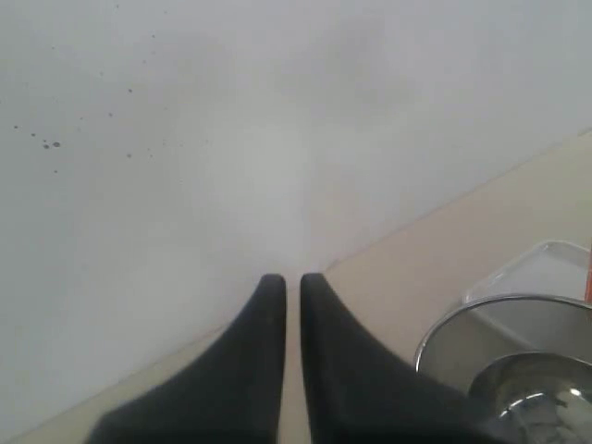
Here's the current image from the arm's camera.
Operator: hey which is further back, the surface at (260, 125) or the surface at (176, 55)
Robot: The surface at (260, 125).
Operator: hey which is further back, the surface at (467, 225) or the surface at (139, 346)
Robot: The surface at (467, 225).
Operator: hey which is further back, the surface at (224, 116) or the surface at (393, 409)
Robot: The surface at (224, 116).
